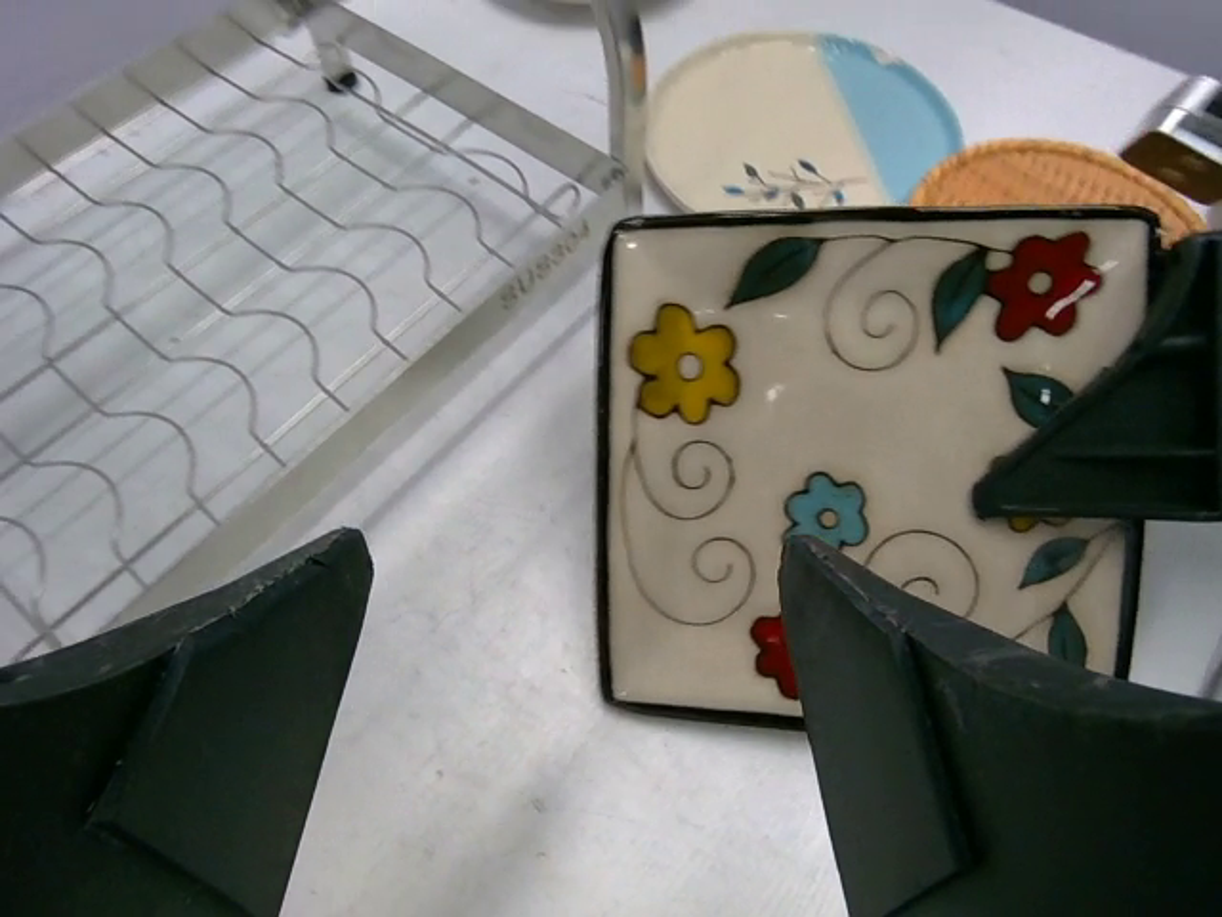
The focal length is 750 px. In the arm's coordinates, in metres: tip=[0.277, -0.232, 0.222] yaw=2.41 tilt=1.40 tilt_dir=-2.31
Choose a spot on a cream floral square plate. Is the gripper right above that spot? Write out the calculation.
Cream floral square plate: at (821, 373)
Spot straight below the gripper: (588, 738)
Offset right in the image: about 0.097 m
Offset up in the image: about 0.124 m
Image right, in the arm's axes = (cos(yaw), sin(yaw)) = (cos(2.41), sin(2.41)) = (-0.744, 0.668)
Image up, in the arm's axes = (-sin(yaw), cos(yaw)) = (-0.668, -0.744)
Move = offset right * image right + offset up * image up = 0.097 * (-0.744, 0.668) + 0.124 * (-0.668, -0.744) = (-0.155, -0.027) m
Target = tip + move = (0.277, -0.232) + (-0.155, -0.027) = (0.122, -0.259) m
Distance to move = sqrt((-0.155)^2 + (-0.027)^2) = 0.157 m
Lined up (within 0.02 m)? 0.157 >= 0.02, so no
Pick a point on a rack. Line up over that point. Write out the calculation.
Rack: at (270, 234)
Spot straight below the gripper: (588, 738)
Offset right in the image: about -0.202 m
Offset up in the image: about 0.298 m
Image right, in the arm's axes = (cos(yaw), sin(yaw)) = (cos(2.41), sin(2.41)) = (-0.744, 0.668)
Image up, in the arm's axes = (-sin(yaw), cos(yaw)) = (-0.668, -0.744)
Move = offset right * image right + offset up * image up = -0.202 * (-0.744, 0.668) + 0.298 * (-0.668, -0.744) = (-0.049, -0.357) m
Target = tip + move = (0.277, -0.232) + (-0.049, -0.357) = (0.228, -0.589) m
Distance to move = sqrt((-0.049)^2 + (-0.357)^2) = 0.360 m
Lined up to begin with (within 0.02 m)? 0.360 >= 0.02, so no
